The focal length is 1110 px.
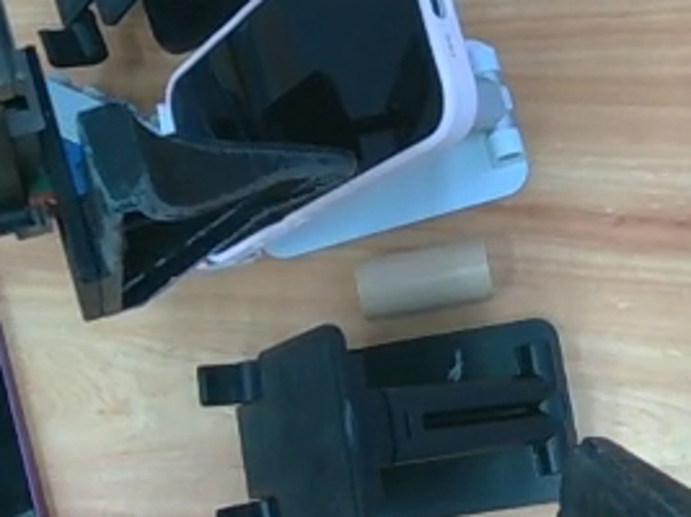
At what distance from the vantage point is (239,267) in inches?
17.95

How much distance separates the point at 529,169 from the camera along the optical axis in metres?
0.45

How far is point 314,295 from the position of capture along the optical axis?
450mm

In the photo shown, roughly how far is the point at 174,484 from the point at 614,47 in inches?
9.79

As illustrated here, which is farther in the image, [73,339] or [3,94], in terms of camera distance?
[73,339]

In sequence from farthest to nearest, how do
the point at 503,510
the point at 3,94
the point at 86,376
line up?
the point at 86,376, the point at 503,510, the point at 3,94

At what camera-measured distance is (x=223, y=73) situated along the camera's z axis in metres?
0.37

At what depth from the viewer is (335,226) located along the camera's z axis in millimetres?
444

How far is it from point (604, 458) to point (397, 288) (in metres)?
0.30

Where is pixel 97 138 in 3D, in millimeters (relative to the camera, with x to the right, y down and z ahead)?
(-48, -23, 213)

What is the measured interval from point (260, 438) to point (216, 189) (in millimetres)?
164

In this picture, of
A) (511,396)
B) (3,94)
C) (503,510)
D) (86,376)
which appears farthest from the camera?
(86,376)

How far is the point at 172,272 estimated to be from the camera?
0.30 metres

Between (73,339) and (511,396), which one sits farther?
(73,339)

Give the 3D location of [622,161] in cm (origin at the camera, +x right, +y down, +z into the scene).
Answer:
(10.8, -3.8, 44.3)

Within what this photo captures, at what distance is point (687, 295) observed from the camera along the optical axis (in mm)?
430

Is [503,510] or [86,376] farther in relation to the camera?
[86,376]

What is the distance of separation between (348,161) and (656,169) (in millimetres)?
176

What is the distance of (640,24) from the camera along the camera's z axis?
45.2 cm

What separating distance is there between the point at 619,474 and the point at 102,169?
0.414 feet

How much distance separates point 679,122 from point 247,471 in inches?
8.51

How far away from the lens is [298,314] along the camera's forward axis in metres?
0.45

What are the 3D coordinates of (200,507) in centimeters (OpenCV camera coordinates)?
(-5.8, 10.0, 44.0)
